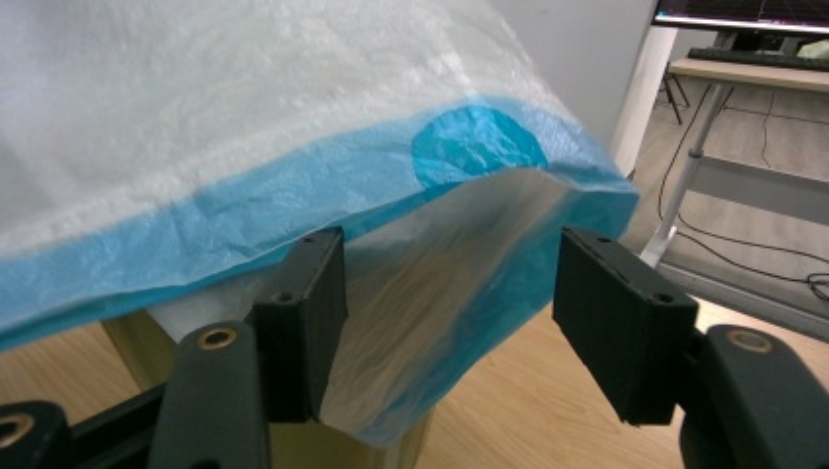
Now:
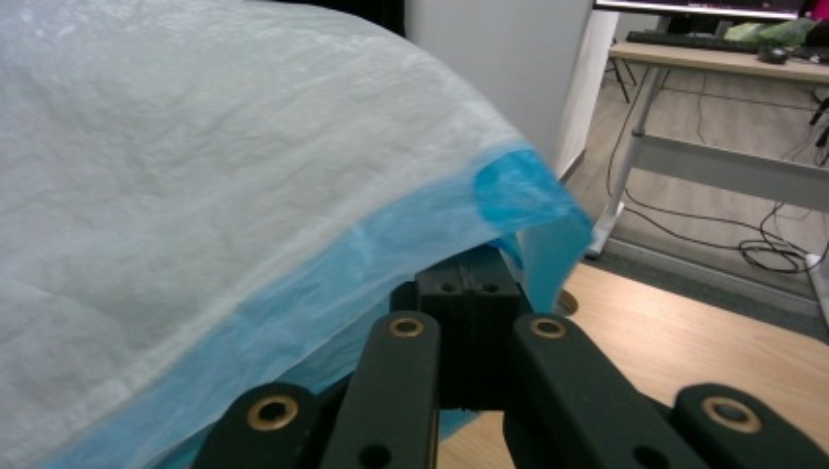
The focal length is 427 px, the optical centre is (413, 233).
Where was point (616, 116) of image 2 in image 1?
[667, 138]
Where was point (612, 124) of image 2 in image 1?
[663, 146]
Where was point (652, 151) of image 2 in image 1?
[709, 173]
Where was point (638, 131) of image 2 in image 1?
[695, 152]
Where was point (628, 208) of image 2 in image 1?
[681, 232]
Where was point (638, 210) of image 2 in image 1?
[692, 235]
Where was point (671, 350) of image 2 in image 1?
hidden
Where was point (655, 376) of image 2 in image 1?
hidden
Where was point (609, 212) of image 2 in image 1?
[659, 235]
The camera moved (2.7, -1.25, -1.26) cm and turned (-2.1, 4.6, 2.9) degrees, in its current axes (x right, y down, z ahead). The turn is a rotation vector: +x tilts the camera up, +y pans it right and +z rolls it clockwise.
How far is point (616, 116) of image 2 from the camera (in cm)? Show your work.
In image 1: (667, 138)
Lens distortion: small
Without the rotation = (667, 138) rotated by (2.1, -4.6, -2.9) degrees = (619, 114)
Parallax in x = 619 - 616 = 3 px, too small to triangulate
Estimated depth ~ 315.8 cm
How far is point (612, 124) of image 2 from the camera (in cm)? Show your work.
In image 1: (663, 146)
Lens distortion: small
Without the rotation = (663, 146) rotated by (2.1, -4.6, -2.9) degrees = (616, 122)
Parallax in x = 616 - 612 = 4 px, too small to triangulate
Estimated depth ~ 299.7 cm
